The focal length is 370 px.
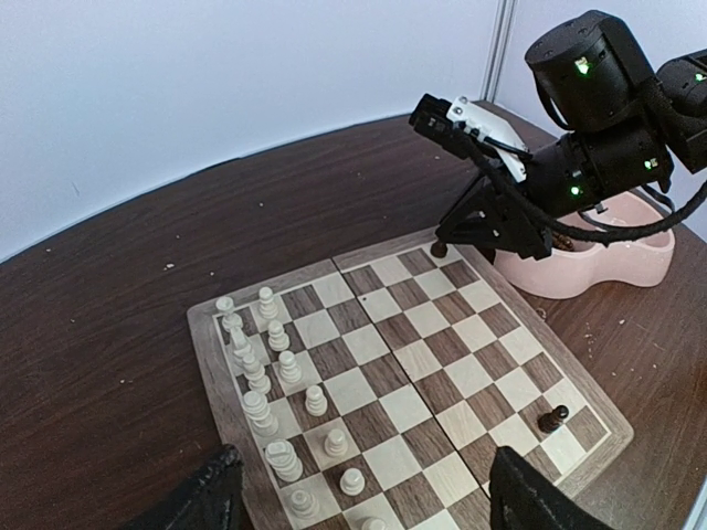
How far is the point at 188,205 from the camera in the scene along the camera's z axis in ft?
1.462

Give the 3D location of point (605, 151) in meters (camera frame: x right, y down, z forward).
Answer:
(0.163, -0.083, 0.204)

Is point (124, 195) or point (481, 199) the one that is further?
point (124, 195)

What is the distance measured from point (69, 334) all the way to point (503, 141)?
43.8 centimetres

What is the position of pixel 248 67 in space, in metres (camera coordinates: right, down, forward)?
(-0.170, -0.307, 0.473)

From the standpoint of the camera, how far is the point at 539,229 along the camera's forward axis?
0.838 ft

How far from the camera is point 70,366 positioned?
275mm

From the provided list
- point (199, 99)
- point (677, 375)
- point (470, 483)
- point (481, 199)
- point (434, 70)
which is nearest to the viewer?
point (470, 483)

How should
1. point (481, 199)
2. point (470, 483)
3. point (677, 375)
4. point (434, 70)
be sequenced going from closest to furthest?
point (470, 483) < point (481, 199) < point (677, 375) < point (434, 70)

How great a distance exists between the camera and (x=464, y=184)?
0.506m

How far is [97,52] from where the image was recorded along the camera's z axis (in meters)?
0.328

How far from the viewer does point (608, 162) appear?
206 mm

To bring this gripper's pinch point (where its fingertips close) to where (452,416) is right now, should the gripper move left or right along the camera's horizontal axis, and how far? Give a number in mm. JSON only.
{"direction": "right", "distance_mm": 63}

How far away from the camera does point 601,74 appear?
16.7 centimetres

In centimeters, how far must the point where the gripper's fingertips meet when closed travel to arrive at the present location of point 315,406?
16.0

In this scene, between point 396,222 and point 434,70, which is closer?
point 396,222

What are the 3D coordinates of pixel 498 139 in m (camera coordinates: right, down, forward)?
(0.097, -0.098, 0.243)

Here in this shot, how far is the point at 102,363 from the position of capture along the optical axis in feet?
0.925

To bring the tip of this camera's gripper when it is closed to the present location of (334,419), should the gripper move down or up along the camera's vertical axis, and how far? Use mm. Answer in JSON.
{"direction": "down", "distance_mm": 47}

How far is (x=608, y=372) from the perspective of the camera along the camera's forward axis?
30.3cm

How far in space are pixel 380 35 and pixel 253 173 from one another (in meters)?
0.340

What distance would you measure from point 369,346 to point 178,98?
43.1 centimetres

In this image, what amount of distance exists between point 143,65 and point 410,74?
1.590 feet

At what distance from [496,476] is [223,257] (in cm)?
35.9

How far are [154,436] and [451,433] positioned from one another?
22.9 cm

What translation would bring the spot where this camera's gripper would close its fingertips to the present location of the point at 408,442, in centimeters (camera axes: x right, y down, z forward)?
(3.0, 6.1, 14.3)

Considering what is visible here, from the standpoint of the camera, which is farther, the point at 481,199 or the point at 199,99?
the point at 199,99
